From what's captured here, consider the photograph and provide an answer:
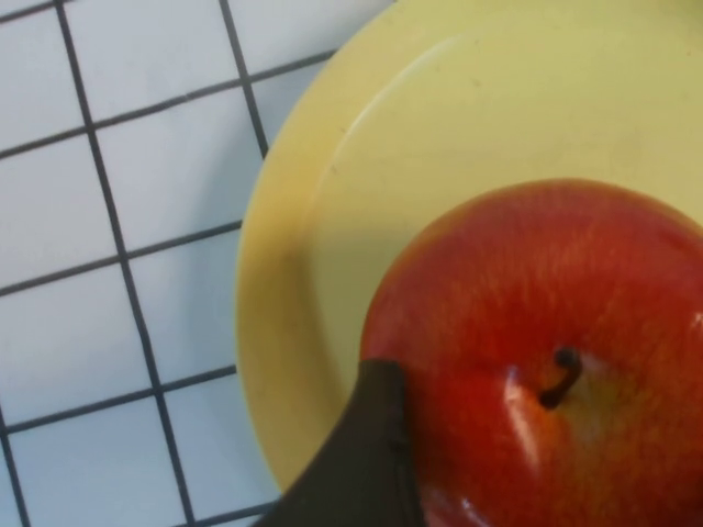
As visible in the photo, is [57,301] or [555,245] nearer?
[555,245]

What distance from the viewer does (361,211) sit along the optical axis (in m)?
0.186

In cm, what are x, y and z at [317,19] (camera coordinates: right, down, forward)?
(-0.8, -7.4, 19.3)

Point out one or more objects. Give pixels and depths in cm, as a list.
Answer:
- apple (549, 351): 9.6 cm

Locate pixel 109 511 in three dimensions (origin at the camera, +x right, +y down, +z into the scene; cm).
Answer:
(-6.8, 6.8, 19.0)

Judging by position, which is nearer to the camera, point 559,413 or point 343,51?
point 559,413

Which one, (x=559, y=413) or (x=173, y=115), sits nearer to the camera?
(x=559, y=413)

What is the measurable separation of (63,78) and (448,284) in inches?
6.02

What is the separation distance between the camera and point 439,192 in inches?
7.24

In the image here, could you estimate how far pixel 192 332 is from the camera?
0.191 m

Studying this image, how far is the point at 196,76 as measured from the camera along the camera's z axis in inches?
7.72

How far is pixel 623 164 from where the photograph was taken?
0.587 ft

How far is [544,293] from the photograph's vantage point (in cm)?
9.6

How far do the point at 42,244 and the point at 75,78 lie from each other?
5.1 cm

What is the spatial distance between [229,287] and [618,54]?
12.4cm

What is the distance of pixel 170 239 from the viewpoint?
0.635ft

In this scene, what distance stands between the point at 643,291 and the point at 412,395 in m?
0.036

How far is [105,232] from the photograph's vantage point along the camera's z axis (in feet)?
0.642
